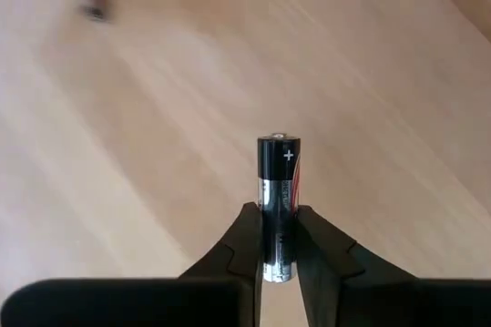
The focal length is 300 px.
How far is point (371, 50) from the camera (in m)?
0.139
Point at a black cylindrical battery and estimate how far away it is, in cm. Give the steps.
Pixel: (279, 205)
Edges: (260, 207), (296, 207)
Span in the image = 296 − 260 = 36 px
Real span ≈ 1.1 cm
Depth = focal length × real span ÷ span in the image = 300 × 1.1 ÷ 36 = 9.2 cm
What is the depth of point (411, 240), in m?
0.143
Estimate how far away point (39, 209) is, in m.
0.202
